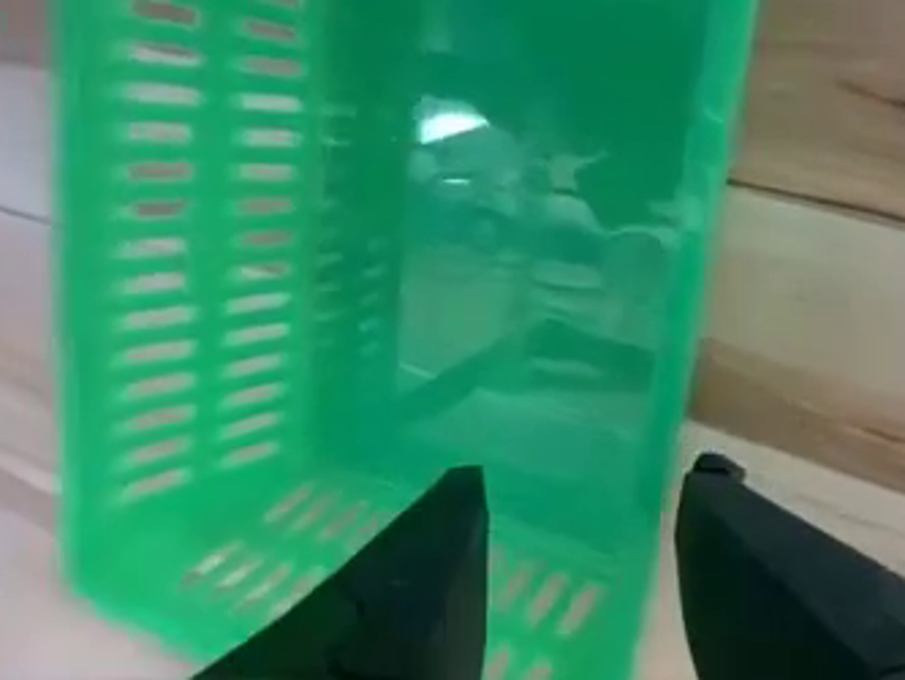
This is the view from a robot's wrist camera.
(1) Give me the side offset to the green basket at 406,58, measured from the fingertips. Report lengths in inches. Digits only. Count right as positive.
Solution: -1.3
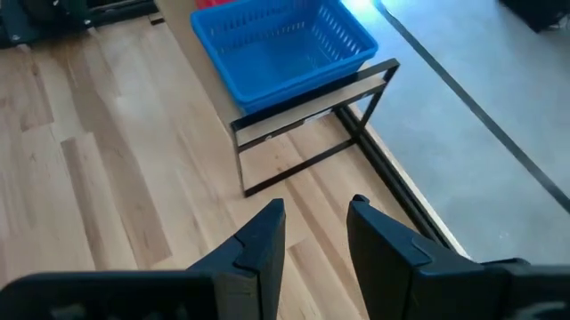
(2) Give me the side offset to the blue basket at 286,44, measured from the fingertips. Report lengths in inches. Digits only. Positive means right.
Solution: -0.8
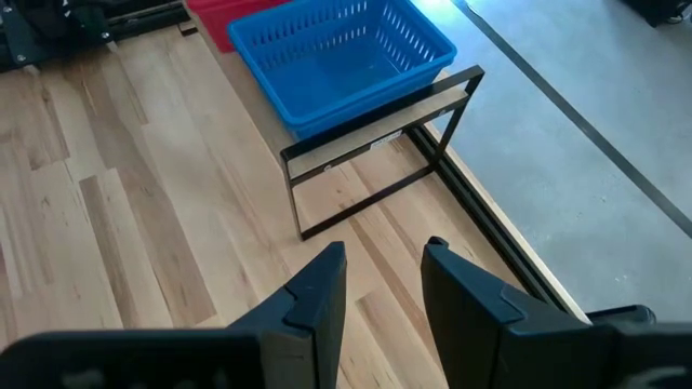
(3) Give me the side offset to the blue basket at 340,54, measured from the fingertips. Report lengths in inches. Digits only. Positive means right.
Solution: -1.1
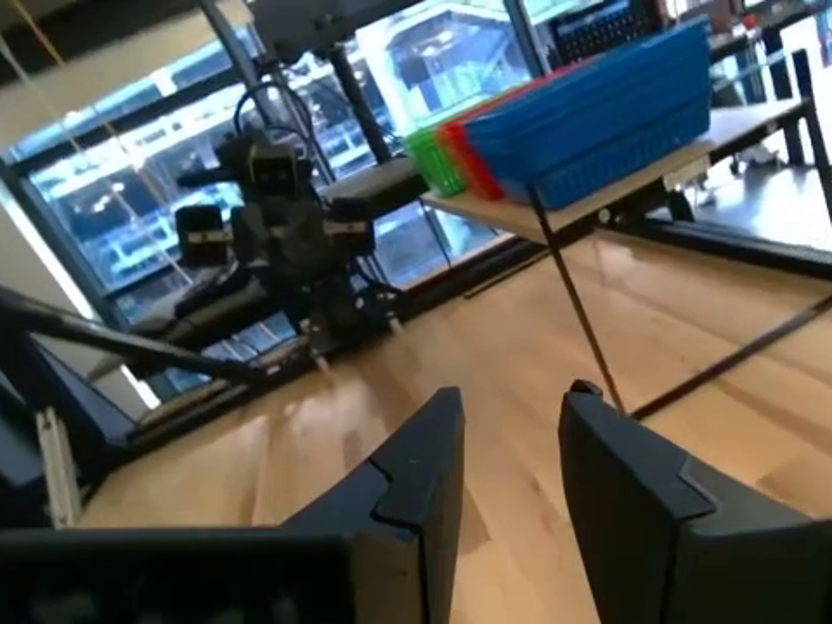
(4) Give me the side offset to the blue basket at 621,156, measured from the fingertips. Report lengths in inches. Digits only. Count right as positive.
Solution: 3.5
